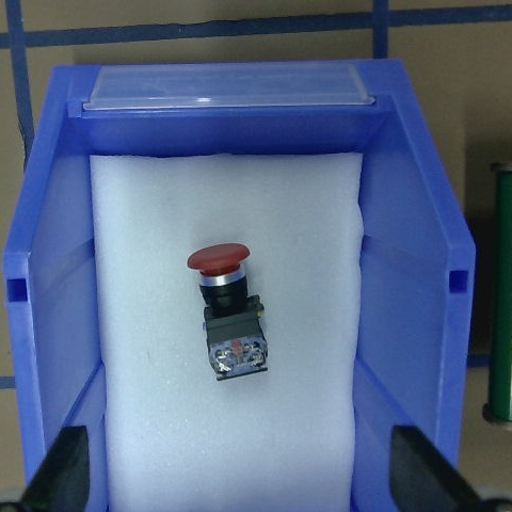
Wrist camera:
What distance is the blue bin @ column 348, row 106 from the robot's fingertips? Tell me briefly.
Estimated at 189 mm.
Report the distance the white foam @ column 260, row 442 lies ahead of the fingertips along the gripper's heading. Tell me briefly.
174 mm ahead.
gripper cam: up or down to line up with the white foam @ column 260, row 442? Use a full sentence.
Shift down, then it points at the white foam @ column 260, row 442.
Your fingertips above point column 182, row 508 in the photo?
Yes.
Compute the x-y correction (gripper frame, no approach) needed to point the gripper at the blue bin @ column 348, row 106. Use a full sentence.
The gripper should go 64 mm to the right and 127 mm up.
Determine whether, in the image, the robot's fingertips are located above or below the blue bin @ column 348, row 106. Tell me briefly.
The robot's fingertips appear below the blue bin @ column 348, row 106 in the image.
